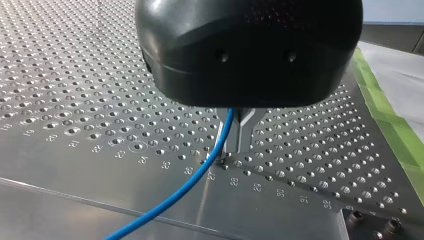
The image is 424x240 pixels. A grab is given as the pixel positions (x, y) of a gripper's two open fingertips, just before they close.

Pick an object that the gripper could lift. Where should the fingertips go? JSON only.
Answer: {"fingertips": [[169, 175], [209, 201]]}

